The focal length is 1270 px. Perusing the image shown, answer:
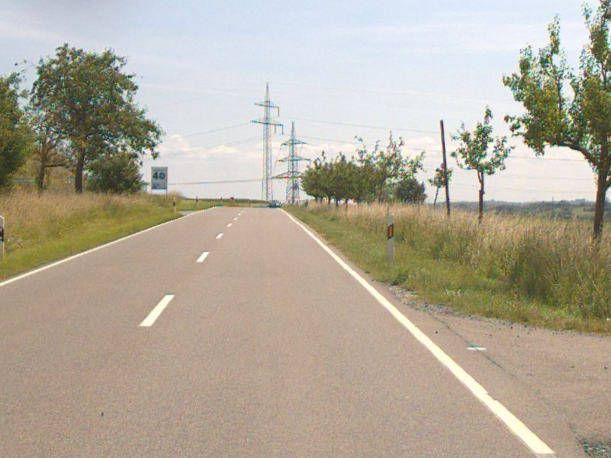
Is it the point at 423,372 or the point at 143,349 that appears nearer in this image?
the point at 423,372

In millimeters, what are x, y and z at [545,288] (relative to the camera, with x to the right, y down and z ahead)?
(3563, 840, 18891)

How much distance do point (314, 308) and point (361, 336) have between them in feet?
9.82

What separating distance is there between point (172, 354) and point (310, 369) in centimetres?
160

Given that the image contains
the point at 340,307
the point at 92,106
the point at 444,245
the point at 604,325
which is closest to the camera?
the point at 604,325

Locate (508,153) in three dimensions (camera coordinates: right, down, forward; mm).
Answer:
(5116, -1812, 31842)

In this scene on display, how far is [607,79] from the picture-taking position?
69.4 ft

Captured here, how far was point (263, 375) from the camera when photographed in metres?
10.5

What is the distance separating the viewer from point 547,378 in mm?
10629

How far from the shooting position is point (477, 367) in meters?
11.2

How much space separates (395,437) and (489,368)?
10.7 ft

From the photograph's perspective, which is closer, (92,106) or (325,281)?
(325,281)

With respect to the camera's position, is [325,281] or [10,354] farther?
[325,281]

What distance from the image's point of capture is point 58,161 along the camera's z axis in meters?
50.7

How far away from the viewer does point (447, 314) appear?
16.7 m

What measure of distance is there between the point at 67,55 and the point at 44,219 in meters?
28.5

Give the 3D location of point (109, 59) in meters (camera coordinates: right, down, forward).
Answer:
(-9.55, -7.83, 61.27)

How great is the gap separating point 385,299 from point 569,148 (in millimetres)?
5160

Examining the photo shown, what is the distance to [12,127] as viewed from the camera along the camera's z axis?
38915mm

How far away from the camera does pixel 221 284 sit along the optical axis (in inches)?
805

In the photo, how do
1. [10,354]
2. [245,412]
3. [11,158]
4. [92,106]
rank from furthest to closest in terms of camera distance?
[92,106] → [11,158] → [10,354] → [245,412]

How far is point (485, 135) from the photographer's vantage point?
31593mm

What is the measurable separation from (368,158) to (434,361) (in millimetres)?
50586
